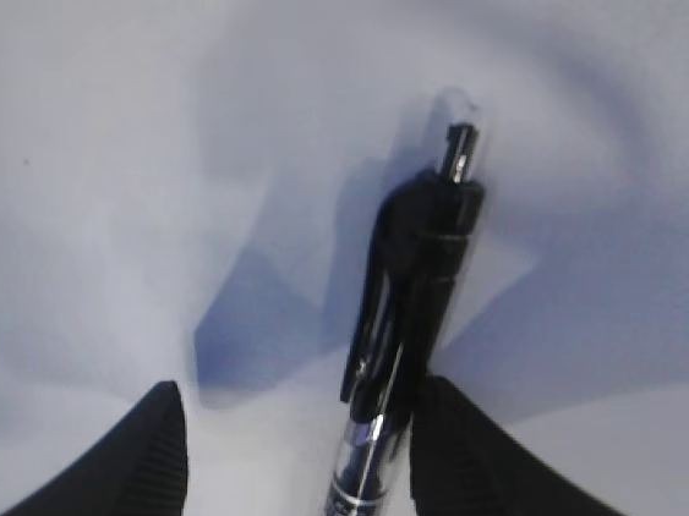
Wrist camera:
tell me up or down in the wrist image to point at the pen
up
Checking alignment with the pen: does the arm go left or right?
right
